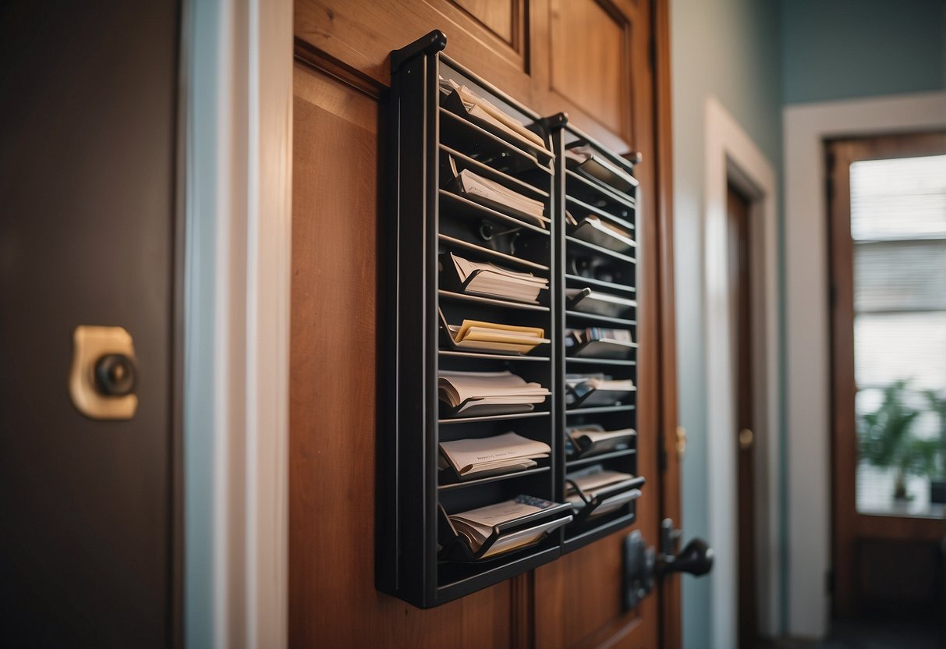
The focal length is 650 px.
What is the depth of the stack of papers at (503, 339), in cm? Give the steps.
Opposite edges: (448, 330), (549, 341)
Physical span ~ 12.5 cm
Apparent span = sqrt((549 - 448)**2 + (341 - 330)**2) = 102 px
Distance = focal length * physical span / apparent span = 650 * 12.5 / 102 = 79.7 cm
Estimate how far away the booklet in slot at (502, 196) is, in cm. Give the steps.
Opposite edges: (451, 173), (545, 221)
Physical span ~ 13.0 cm
Apparent span = sqrt((545 - 451)**2 + (221 - 173)**2) = 106 px
Distance = focal length * physical span / apparent span = 650 * 13.0 / 106 = 79.7 cm
